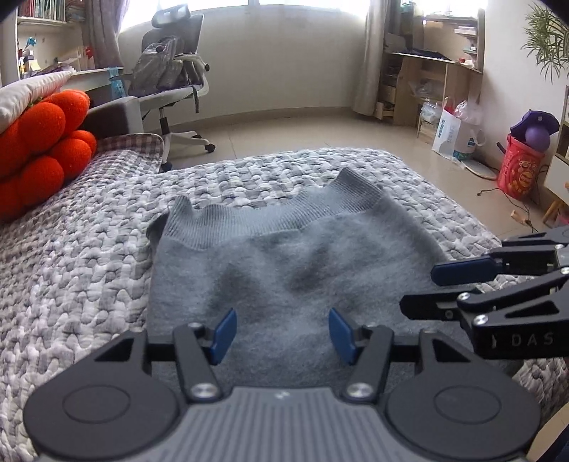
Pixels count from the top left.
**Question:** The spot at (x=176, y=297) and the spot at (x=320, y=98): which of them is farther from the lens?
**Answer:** The spot at (x=320, y=98).

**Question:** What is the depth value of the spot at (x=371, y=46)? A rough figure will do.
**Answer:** Roughly 6 feet.

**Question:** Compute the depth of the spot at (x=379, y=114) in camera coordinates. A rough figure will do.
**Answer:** Roughly 7 feet.

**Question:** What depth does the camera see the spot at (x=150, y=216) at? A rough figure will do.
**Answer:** Roughly 1 foot.

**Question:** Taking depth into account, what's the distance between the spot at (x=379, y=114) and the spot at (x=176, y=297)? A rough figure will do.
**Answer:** Roughly 8 feet.

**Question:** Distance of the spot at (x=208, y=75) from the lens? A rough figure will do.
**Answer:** Roughly 6 feet.

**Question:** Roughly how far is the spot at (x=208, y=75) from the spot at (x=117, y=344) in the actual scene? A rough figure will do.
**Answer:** Roughly 8 feet.

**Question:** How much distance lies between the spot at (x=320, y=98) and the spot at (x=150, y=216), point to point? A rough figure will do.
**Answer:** Roughly 8 feet.

